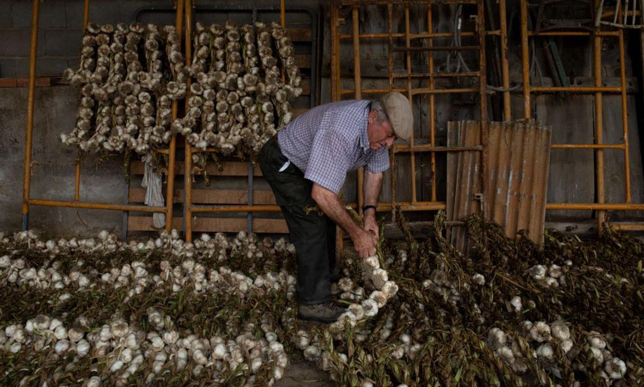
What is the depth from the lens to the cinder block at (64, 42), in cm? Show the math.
Opposite edges: (41, 41), (82, 41)
True span across the line of sight ≈ 34.8 cm
Span in the image = 82 − 41 = 41 px
Focal length ≈ 530 px
Distance from the camera = focal length × true span / span in the image = 530 × 34.8 / 41 = 449.9 cm
